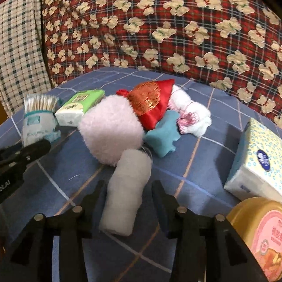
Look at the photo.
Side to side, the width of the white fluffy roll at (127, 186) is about 3.1cm.
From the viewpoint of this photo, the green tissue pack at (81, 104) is 15.6cm away.
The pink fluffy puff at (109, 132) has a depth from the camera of 13.4cm.
